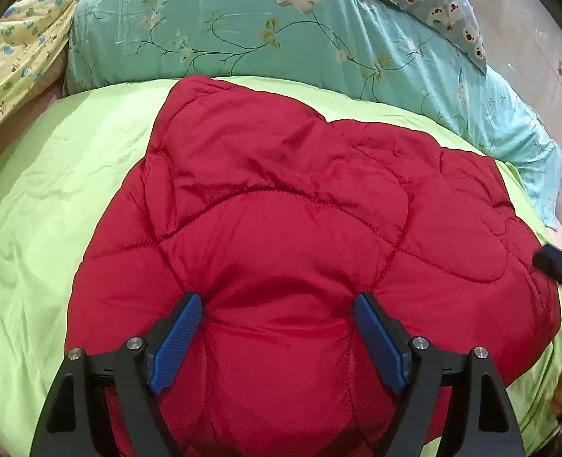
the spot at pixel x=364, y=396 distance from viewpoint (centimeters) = 8.5
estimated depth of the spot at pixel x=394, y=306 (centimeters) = 11.1
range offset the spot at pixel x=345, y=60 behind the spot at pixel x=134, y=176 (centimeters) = 26.8
